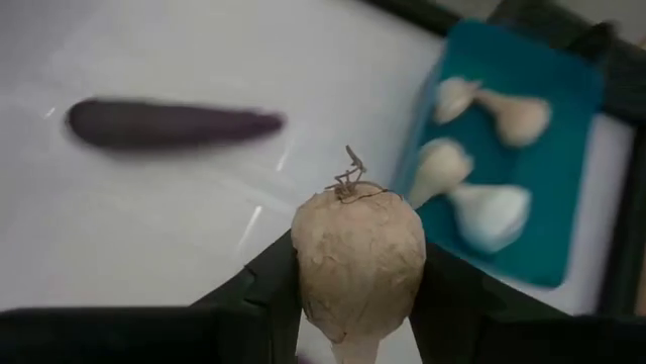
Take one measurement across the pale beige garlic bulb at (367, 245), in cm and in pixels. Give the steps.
True size ≈ 4.1 cm
Edges: (309, 320), (403, 199)
Size in pixels = √((403 − 309)² + (320 − 199)²) = 153 px
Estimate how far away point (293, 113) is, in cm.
29.4
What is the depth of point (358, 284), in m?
0.079
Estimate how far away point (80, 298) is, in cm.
24.2
